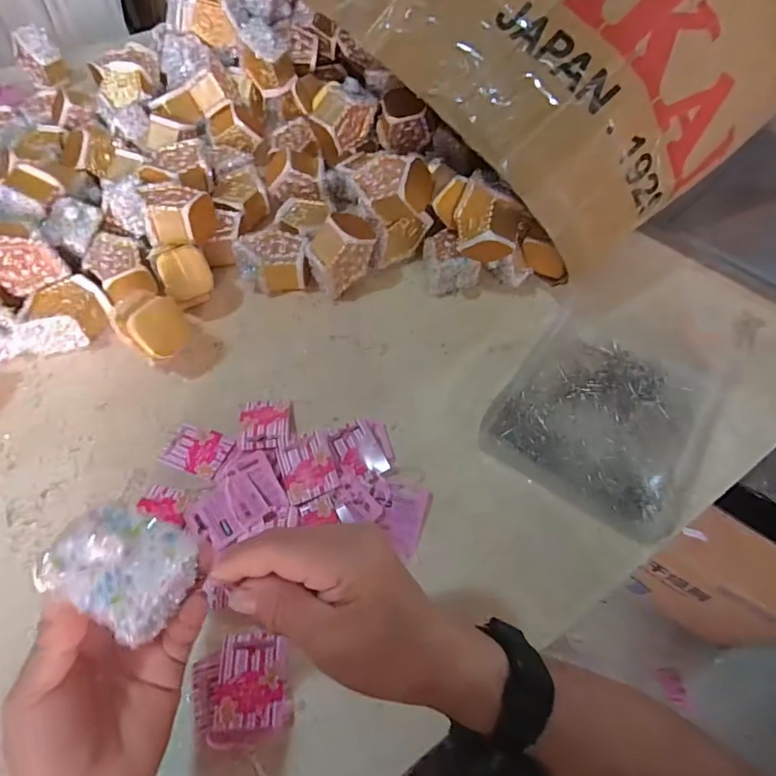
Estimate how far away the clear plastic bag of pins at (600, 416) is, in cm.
52.2
